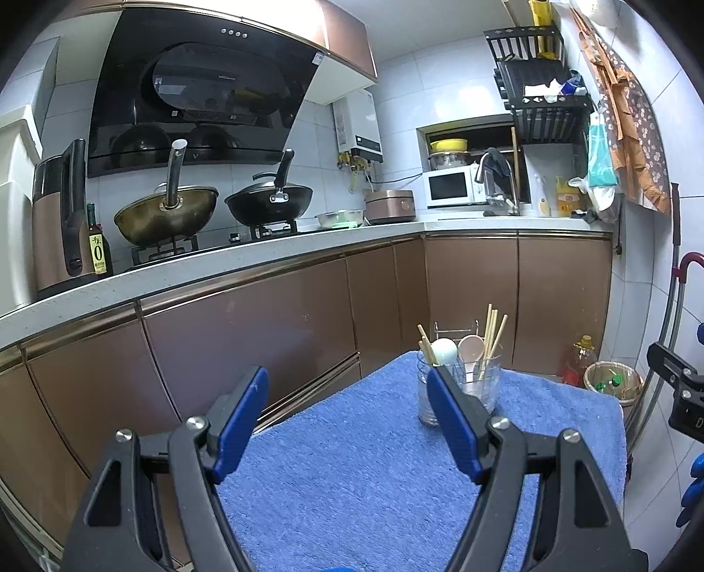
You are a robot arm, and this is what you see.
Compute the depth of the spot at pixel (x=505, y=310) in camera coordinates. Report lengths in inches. 42.5 inches
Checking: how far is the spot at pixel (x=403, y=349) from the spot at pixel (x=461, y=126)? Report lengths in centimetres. 155.7 centimetres
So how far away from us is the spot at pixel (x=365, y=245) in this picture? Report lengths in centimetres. 86.9 centimetres
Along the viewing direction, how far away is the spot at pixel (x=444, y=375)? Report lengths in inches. 4.2 inches
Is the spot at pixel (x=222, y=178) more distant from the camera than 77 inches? no
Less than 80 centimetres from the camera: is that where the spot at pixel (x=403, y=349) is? no
